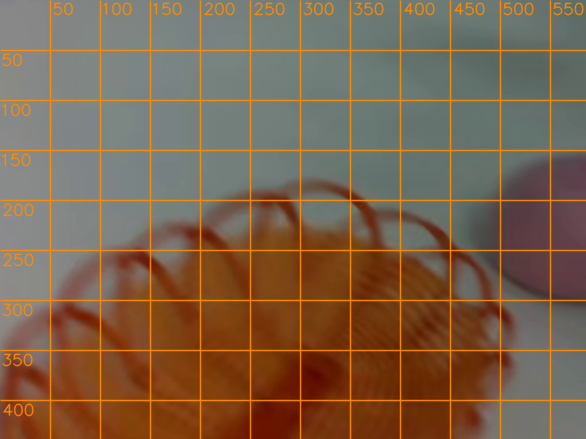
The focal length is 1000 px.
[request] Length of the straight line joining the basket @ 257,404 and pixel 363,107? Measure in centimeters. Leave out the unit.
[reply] 24.3
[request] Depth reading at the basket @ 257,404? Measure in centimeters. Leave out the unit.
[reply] 31.7
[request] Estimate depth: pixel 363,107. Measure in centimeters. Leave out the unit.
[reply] 52.5
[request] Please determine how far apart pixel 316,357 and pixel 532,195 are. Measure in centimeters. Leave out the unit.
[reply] 11.9
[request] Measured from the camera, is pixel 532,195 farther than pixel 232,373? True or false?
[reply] True
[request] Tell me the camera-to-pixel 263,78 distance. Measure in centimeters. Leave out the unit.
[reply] 53.8
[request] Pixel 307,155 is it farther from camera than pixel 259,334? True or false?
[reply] True
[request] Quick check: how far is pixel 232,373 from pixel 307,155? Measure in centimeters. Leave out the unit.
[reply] 17.5
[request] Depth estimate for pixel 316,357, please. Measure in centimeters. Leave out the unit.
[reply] 33.8
